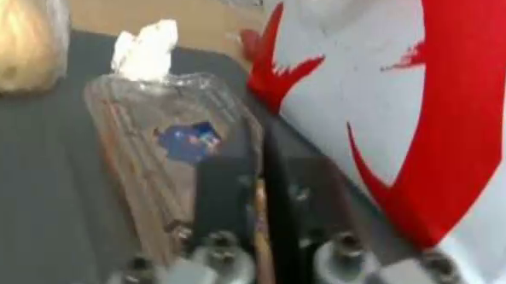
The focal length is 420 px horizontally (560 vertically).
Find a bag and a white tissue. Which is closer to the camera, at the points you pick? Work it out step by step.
Bag: at (444, 48), depth ≈ 26.5 cm
White tissue: at (141, 58), depth ≈ 33.3 cm
Comparison: 26.5 < 33.3
Closer: bag
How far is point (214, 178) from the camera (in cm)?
12.2
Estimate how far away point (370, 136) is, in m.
0.324
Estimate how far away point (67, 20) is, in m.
0.350
